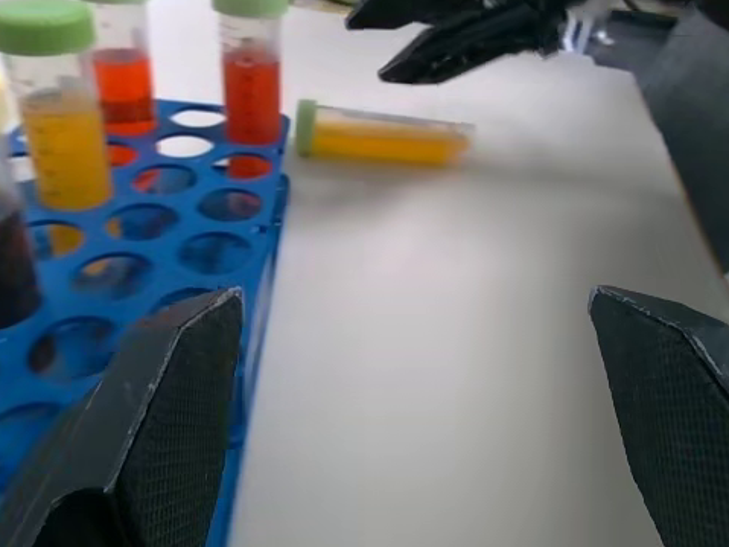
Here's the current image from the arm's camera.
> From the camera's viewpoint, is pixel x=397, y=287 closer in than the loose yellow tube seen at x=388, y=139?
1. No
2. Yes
2.
